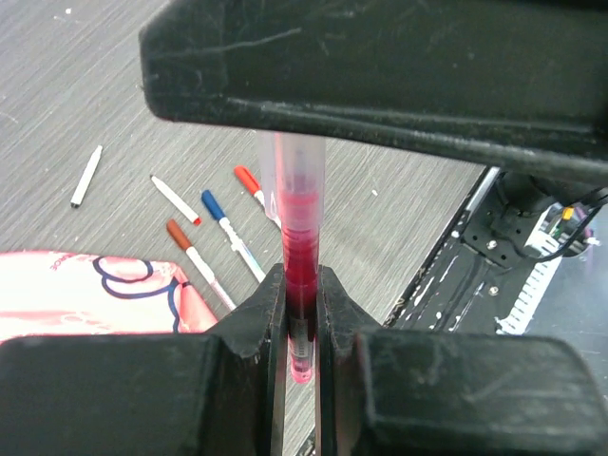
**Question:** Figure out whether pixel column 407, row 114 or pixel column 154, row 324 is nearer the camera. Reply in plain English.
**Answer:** Pixel column 407, row 114 is closest.

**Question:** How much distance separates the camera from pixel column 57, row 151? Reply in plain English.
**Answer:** It's 0.462 m away.

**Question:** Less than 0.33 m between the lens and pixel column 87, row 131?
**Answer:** No

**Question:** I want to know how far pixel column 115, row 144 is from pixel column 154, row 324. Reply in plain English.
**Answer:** Around 0.240 m.

